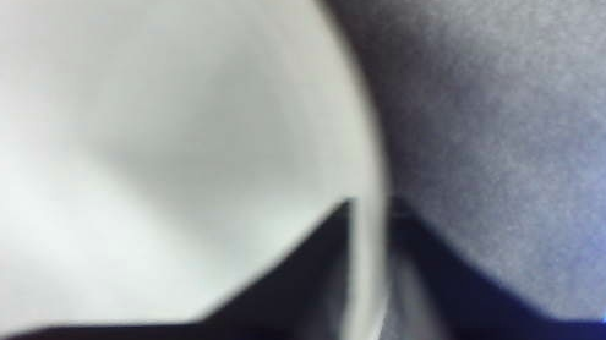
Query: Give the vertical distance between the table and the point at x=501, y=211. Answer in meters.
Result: ~0.000 m
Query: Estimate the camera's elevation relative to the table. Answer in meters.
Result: ~0.155 m
